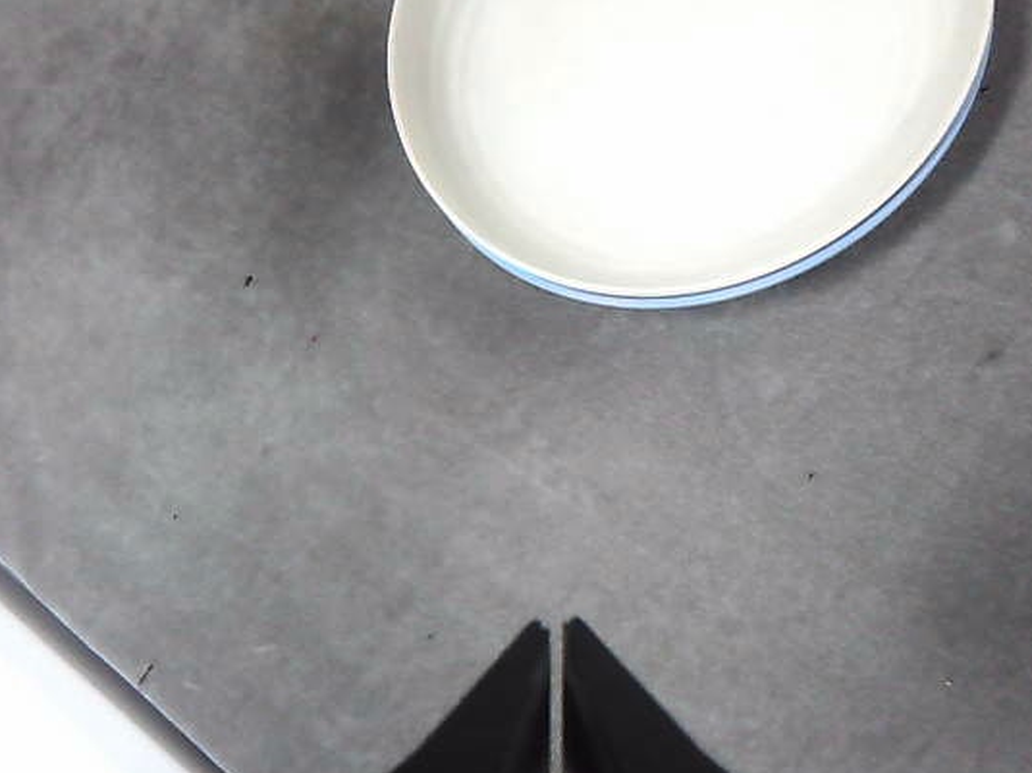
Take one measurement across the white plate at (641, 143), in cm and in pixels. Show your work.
Actual size ≈ 17.9 cm
Edge pixels: (404, 143), (946, 143)
Size in the image = 946 − 404 = 542 px
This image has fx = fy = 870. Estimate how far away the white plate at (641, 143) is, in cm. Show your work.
Depth = focal length × actual size / size in the image = 870 × 17.9 / 542 = 28.7 cm
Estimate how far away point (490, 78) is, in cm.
33.7
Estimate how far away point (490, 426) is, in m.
0.31
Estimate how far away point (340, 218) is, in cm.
35.2
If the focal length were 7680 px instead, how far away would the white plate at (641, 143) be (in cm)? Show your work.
Depth = focal length × actual size / size in the image = 7680 × 17.9 / 542 = 253.6 cm
